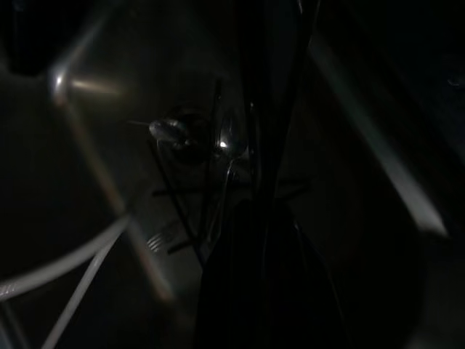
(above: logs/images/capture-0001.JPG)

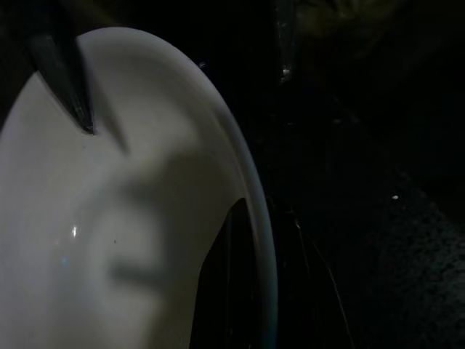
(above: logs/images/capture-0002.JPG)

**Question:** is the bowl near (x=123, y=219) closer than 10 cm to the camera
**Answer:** No.

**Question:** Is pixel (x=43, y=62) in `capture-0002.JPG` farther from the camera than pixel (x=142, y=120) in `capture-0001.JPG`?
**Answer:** No.

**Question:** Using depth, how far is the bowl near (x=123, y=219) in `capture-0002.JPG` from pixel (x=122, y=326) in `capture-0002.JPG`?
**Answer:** 4.9 cm.

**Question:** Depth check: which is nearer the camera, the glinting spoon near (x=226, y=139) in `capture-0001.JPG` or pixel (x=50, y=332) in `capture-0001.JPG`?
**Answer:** Pixel (x=50, y=332) in `capture-0001.JPG`.

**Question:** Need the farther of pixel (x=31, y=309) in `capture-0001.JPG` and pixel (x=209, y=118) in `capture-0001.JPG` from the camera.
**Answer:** Pixel (x=209, y=118) in `capture-0001.JPG`.

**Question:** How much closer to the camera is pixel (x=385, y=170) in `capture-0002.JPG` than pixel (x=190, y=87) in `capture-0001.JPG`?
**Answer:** 25.1 cm.

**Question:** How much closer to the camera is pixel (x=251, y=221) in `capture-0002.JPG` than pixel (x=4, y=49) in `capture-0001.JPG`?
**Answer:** 30.1 cm.

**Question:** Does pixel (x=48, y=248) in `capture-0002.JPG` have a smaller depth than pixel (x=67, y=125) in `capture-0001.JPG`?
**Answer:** Yes.

